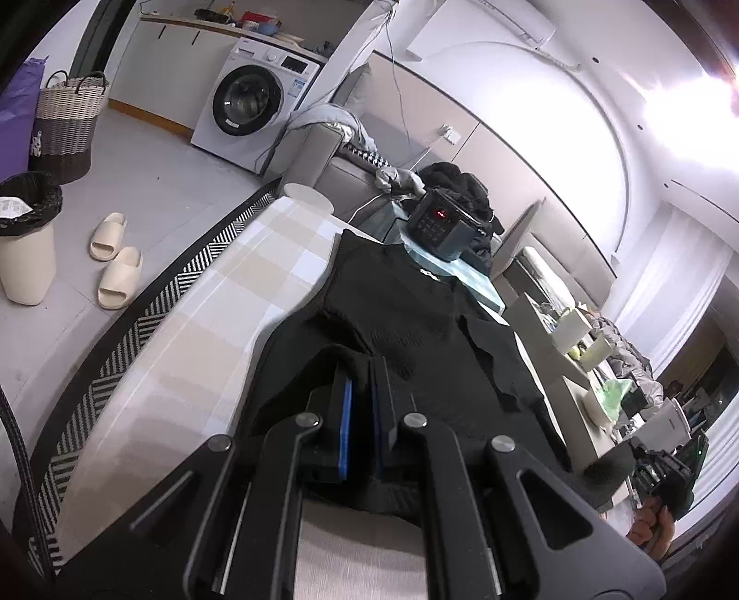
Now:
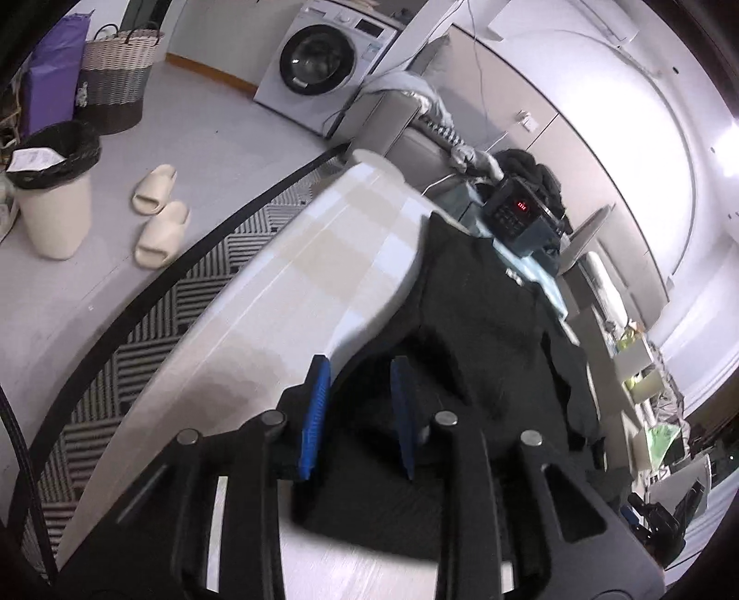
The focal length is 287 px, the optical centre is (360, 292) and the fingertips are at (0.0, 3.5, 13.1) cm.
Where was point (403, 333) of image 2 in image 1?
[312, 313]
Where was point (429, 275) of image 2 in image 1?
[336, 276]
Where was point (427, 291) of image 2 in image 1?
[333, 286]
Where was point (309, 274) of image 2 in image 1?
[245, 282]
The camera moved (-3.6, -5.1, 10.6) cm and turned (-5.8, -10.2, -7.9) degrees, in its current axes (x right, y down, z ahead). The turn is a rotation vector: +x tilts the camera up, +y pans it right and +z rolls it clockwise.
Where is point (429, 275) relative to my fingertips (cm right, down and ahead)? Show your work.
Match in image 1: (336, 276)
Lens distortion: too large to triangulate
Depth by eye: about 34.2 cm
Right of the camera: about 8.4 cm
Down from the camera: about -2.1 cm
Offset = (right, down, depth) - fingertips = (8.4, -2.1, 34.2) - (0.0, 3.5, 13.1) = (8.4, -5.6, 21.1) cm
Would closing now pinch that exact spot? no
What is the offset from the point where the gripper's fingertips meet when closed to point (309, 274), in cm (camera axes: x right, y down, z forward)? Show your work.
Match in image 1: (245, 282)
Lens distortion: too large to triangulate
Depth by eye: about 26.8 cm
Right of the camera = (x - centre x) * depth / focal length = (309 - 360) * 26.8 / 287 = -4.8 cm
Down from the camera = (y - centre y) * depth / focal length = (274 - 292) * 26.8 / 287 = -1.7 cm
Offset = (right, down, depth) - fingertips = (-4.8, -1.7, 26.8) - (0.0, 3.5, 13.1) = (-4.8, -5.2, 13.7) cm
Would closing now pinch that exact spot? no
